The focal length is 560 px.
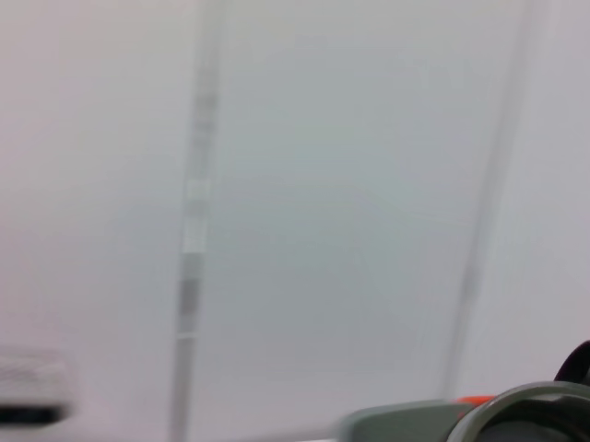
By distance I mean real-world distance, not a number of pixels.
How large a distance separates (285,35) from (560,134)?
0.314 meters

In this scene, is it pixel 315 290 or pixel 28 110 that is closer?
pixel 28 110

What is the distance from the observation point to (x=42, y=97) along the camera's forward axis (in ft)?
1.885

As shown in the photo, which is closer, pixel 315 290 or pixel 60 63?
pixel 60 63

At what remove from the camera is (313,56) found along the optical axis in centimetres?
60.8

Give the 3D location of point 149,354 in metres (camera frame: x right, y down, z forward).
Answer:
(-0.175, 0.153, 0.653)

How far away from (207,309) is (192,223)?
10.6 centimetres

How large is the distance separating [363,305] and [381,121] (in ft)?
0.739

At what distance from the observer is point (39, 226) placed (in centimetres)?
60.1

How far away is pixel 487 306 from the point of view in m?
0.707

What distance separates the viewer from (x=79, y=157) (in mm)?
593

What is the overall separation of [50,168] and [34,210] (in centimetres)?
4.8

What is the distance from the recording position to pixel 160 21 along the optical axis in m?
0.577

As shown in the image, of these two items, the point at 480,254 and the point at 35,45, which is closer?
the point at 35,45

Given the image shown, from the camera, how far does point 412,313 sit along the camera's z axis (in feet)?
2.321

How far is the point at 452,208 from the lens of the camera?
68.0cm

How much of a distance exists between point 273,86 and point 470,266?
33.2 cm

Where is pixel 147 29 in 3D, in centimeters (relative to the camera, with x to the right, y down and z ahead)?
(-15.6, -19.8, 57.7)

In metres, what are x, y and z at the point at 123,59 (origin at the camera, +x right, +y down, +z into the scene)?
(-0.182, -0.168, 0.580)

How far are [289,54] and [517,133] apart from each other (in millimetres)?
286

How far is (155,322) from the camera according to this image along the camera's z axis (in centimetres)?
64.6
